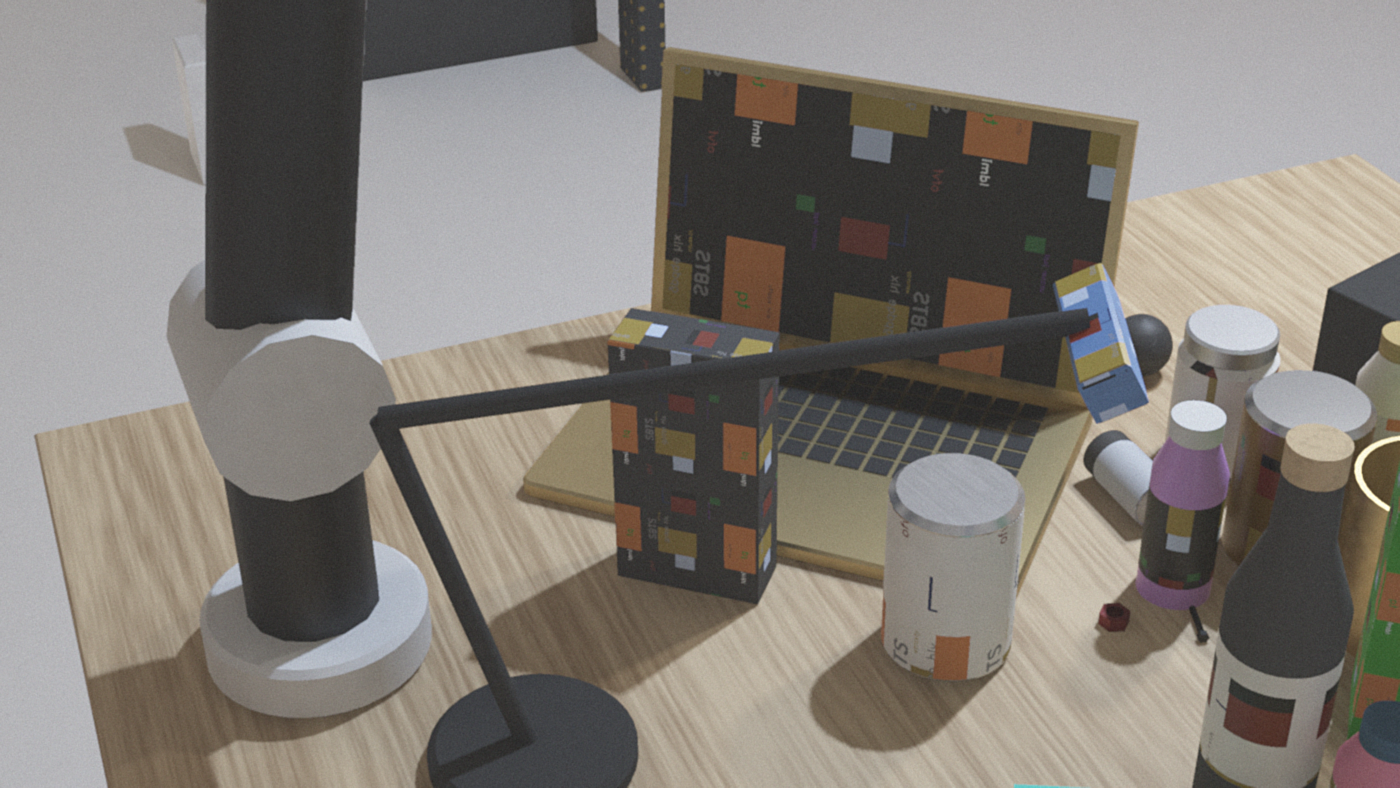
the nut seen at <1114, 617> z distance from camera - 1.2 m
the battery seen at <1120, 470> distance to camera - 1.2 m
the battery seen at <1120, 470> to the nut seen at <1114, 617> straight line - 0.1 m
the can seen at <951, 566> depth estimate - 1.1 m
estimated depth of the bottle seen at <1283, 630> - 0.9 m
deeper object, the surface at <1123, 244> vs the surface at <603, 774> - the surface at <1123, 244>
the surface at <737, 455> z-depth - 1.1 m
the surface at <723, 308>/the surface at <1372, 146> closer to camera - the surface at <723, 308>
